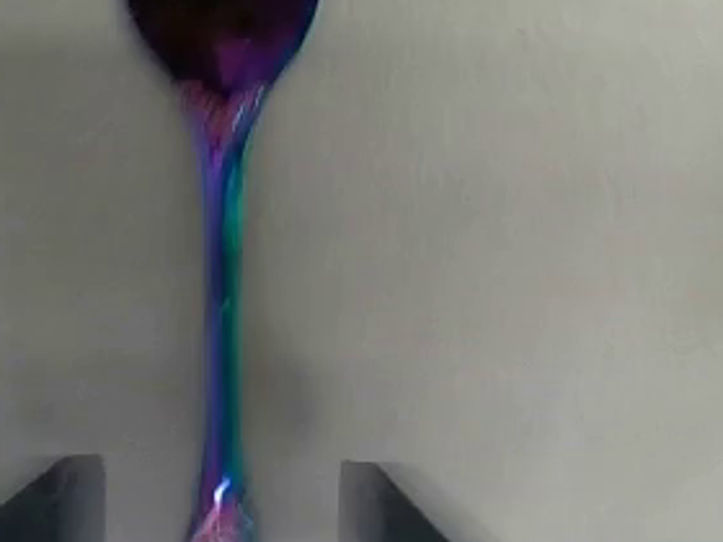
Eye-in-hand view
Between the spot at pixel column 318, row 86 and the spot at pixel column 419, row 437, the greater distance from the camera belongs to the spot at pixel column 419, row 437.
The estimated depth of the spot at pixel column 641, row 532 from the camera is 21 centimetres.
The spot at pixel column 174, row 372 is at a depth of 17 centimetres.
